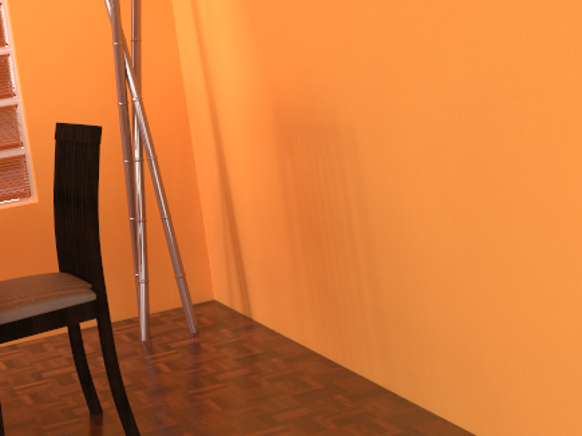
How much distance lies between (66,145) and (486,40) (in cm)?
120

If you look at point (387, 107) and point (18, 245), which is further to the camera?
point (18, 245)

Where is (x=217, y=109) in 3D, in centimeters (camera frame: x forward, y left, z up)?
(395, 24, 36)

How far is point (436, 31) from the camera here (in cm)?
260

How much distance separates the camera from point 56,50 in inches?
158

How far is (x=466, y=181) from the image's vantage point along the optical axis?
2622 mm

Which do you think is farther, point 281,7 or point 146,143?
point 146,143

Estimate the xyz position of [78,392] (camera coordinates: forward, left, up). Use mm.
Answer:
(3452, 617, -506)

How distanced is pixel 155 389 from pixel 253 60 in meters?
1.01

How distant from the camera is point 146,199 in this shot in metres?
4.21

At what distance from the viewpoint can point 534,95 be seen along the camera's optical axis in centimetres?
233

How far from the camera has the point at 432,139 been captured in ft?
8.90

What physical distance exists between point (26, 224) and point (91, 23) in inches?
28.9

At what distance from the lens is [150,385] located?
3.44 metres

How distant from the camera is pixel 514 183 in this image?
96.8 inches

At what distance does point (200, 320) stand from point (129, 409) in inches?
44.0

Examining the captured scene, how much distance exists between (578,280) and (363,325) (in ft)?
3.25

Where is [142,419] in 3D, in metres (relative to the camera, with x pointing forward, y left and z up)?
(3.16, 0.39, -0.53)

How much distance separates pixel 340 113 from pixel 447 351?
67 centimetres

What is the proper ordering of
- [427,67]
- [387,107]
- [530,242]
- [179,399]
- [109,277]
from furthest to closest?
[109,277], [179,399], [387,107], [427,67], [530,242]

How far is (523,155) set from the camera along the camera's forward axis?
2.41 metres

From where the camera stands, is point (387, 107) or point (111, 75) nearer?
point (387, 107)

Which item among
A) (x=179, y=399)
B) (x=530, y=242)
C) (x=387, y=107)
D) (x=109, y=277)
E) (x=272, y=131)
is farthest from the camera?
(x=109, y=277)
